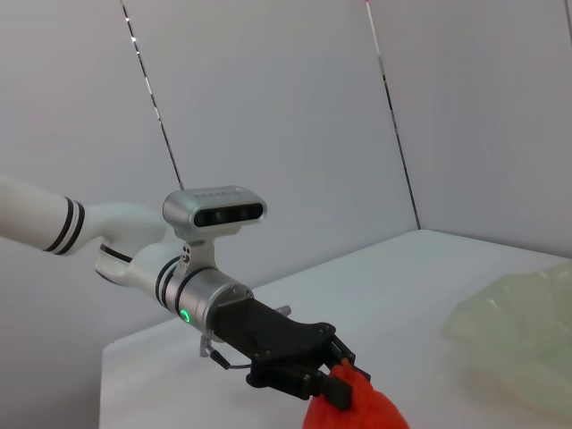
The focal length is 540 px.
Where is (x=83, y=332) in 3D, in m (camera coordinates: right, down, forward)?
(-0.333, 0.187, 0.872)

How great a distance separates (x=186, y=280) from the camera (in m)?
0.488

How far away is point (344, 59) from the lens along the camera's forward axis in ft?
3.177

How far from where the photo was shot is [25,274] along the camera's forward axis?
83.6 centimetres

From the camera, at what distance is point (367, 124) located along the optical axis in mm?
1001

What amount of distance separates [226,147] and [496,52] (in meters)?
0.441

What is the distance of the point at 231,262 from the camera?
0.949 meters

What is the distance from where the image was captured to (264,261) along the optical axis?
96.9 cm

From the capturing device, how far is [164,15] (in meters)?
0.864

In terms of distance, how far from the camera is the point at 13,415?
0.845 m

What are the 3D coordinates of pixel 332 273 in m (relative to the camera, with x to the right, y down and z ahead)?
(0.069, 0.098, 0.930)

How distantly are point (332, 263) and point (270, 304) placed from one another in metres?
0.184

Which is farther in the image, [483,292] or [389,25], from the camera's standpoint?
[389,25]

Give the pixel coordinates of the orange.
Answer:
(362, 410)

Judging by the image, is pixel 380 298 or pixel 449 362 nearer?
pixel 449 362

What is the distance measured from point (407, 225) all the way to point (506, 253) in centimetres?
27.0

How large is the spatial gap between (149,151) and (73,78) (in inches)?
6.08

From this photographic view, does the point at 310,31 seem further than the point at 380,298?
Yes
